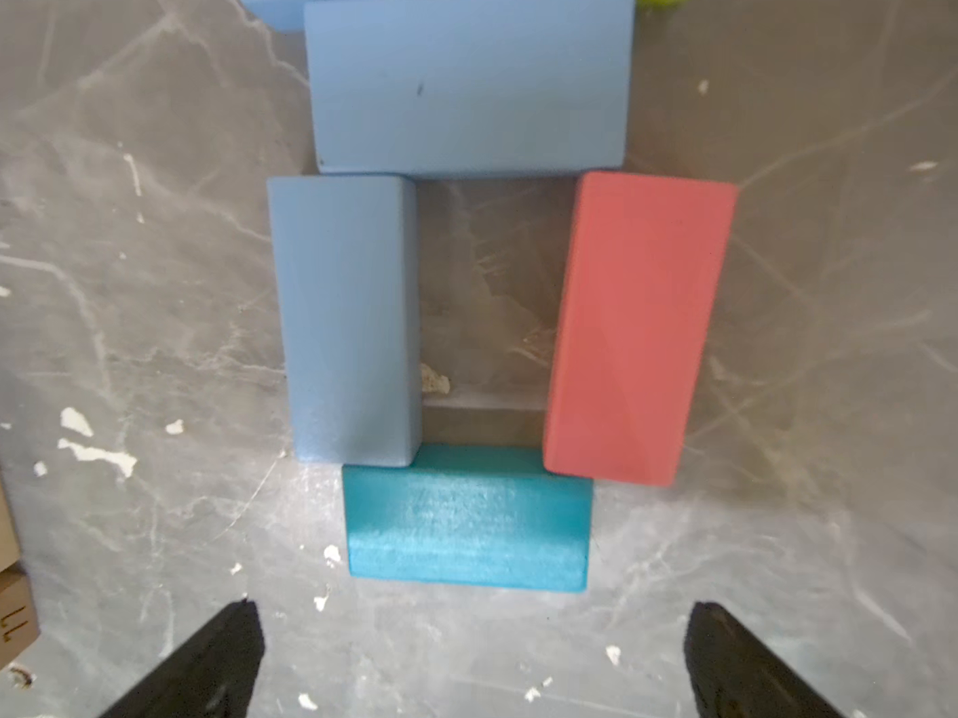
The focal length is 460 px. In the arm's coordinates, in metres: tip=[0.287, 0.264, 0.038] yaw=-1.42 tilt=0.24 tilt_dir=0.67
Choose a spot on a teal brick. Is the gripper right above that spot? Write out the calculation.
Teal brick: pixel (467, 524)
Spot straight below the gripper: (474, 569)
Error right in the picture ≈ -0.001 m
Error up in the picture ≈ 0.011 m
Picture right, in the arm's axes = (cos(yaw), sin(yaw)) = (cos(-1.42), sin(-1.42)) = (0.150, -0.989)
Picture up, in the arm's axes = (-sin(yaw), cos(yaw)) = (0.989, 0.150)
Move = error right * picture right + error up * picture up = -0.001 * (0.150, -0.989) + 0.011 * (0.989, 0.150) = (0.011, 0.003) m
Target = tip + move = (0.287, 0.264) + (0.011, 0.003) = (0.298, 0.267) m
Distance to move = sqrt(0.011^2 + 0.003^2) = 0.011 m
Lined up (within 0.02 m)? 0.011 < 0.02, so yes
